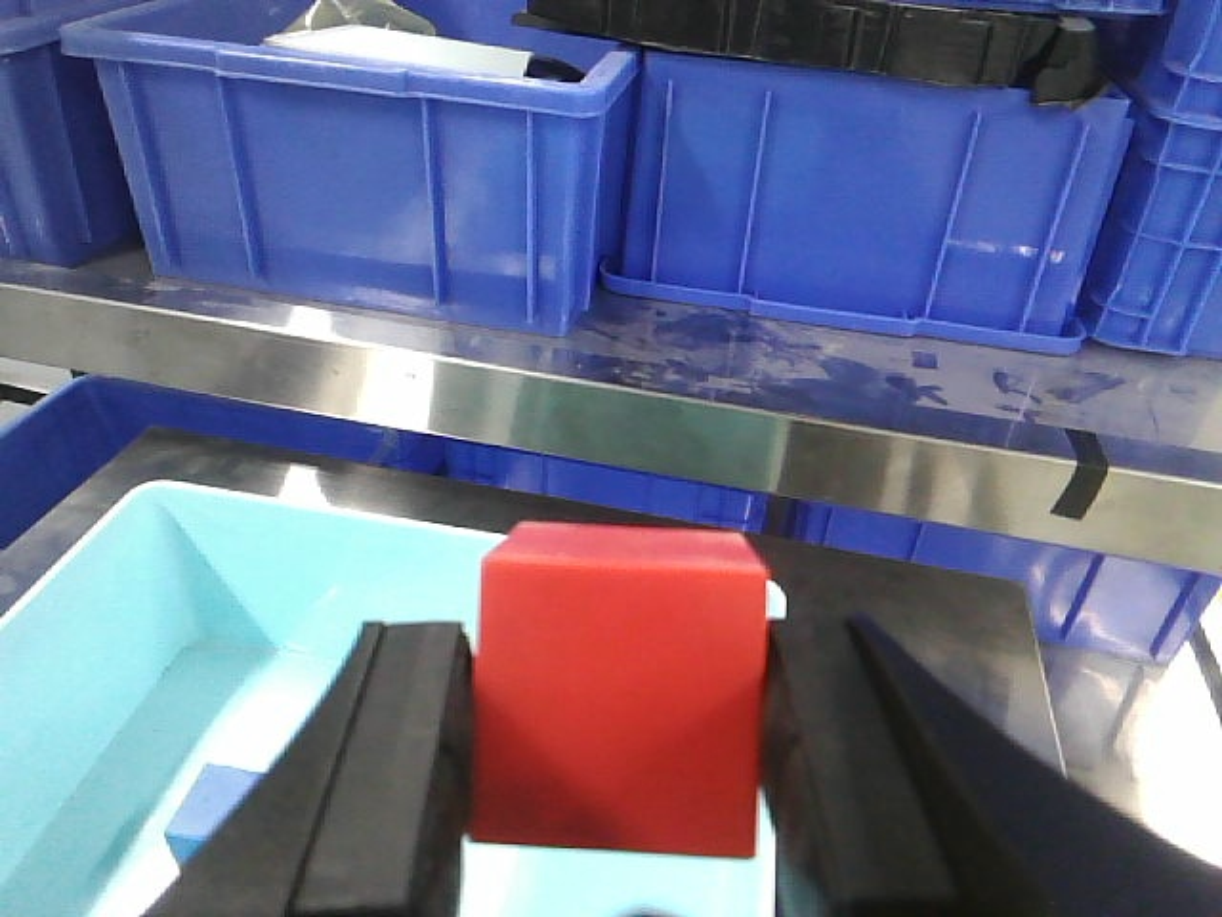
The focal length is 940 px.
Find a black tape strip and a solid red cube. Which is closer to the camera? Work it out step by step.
Black tape strip: pixel (1083, 476), depth ≈ 53.6 cm
Solid red cube: pixel (621, 690), depth ≈ 10.8 cm
Depths: 10.8 < 53.6
Answer: solid red cube
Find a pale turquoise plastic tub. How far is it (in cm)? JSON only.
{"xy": [113, 633], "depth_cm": 44.4}
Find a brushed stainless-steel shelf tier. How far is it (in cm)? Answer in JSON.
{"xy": [764, 390], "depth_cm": 58.3}
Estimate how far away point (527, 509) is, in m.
0.635
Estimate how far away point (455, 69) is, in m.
0.564
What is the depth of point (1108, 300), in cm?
67.4
